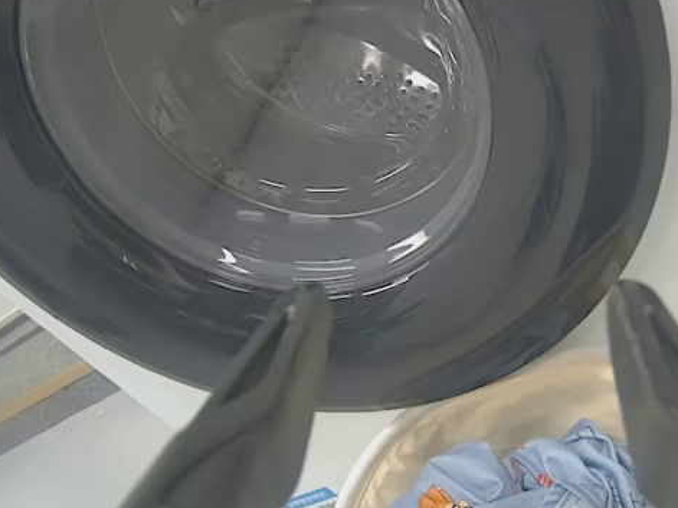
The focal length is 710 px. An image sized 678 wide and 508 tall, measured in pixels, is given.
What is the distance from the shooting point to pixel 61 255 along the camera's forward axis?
1.795 ft

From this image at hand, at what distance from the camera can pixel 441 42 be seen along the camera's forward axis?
412 mm

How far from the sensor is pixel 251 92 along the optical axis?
484 mm

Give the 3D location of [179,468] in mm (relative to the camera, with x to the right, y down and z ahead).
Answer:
(-16, 22, 80)

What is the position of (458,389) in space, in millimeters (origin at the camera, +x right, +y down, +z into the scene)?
(87, 99, 526)

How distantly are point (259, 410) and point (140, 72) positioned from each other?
1.440 ft

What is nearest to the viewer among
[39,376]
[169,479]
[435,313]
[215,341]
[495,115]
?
[169,479]

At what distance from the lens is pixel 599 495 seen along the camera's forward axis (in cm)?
43.5

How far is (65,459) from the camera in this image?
1.517 m

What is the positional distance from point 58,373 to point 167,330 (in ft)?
3.759

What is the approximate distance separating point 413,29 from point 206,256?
0.782ft

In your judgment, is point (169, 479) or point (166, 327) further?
point (166, 327)

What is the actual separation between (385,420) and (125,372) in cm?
22.4

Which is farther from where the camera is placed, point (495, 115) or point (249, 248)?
point (249, 248)

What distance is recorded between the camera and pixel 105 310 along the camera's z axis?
566 mm

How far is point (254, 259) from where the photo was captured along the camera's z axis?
55.4 cm

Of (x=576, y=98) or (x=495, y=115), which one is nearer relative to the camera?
(x=576, y=98)

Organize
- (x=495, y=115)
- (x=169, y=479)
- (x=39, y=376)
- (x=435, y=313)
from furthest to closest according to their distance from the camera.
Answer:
1. (x=39, y=376)
2. (x=435, y=313)
3. (x=495, y=115)
4. (x=169, y=479)

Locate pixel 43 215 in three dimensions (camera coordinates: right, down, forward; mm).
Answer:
(-202, -29, 535)

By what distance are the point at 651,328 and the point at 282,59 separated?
403 mm

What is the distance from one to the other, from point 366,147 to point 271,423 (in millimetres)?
414

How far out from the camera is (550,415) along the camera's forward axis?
1.768 ft

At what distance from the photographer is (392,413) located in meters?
0.609
